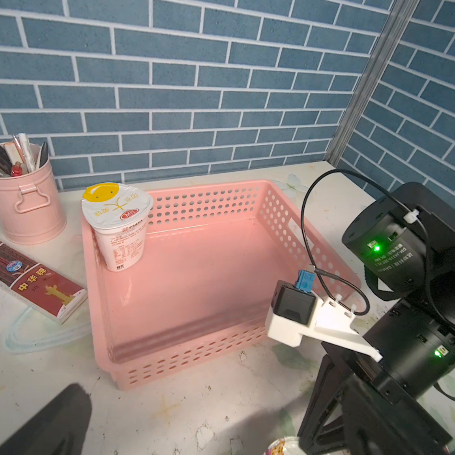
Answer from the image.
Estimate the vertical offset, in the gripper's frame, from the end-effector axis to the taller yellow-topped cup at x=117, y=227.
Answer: Go 2.2 inches down.
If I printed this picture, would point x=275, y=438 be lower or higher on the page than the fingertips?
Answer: In the picture, point x=275, y=438 appears lower than the fingertips.
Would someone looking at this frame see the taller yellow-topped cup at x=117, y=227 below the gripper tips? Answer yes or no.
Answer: No.
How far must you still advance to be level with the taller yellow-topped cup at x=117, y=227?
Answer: 9.5 inches or so.
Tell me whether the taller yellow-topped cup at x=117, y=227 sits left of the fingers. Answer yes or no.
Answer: Yes.
